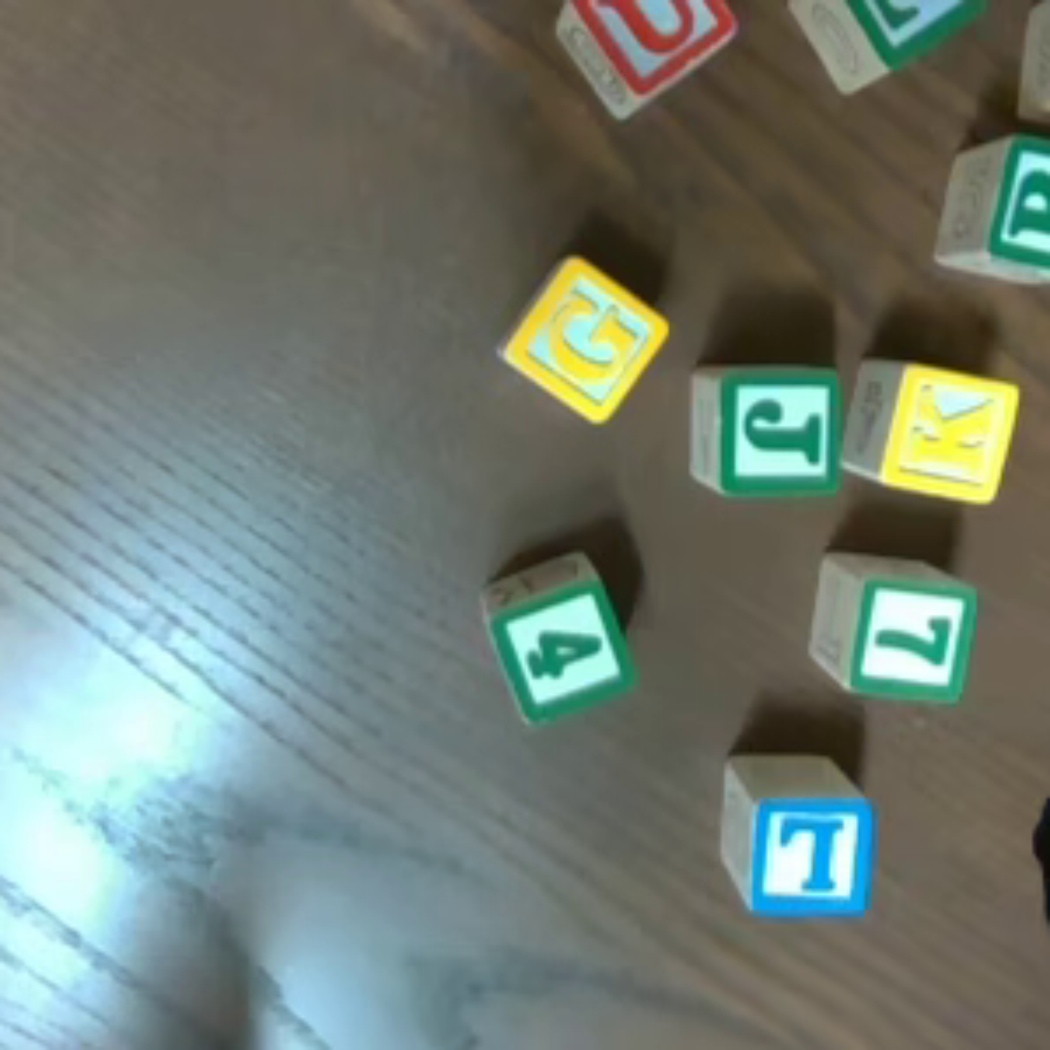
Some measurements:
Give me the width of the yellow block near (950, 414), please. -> about 2.9 cm
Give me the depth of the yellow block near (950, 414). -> about 27.5 cm
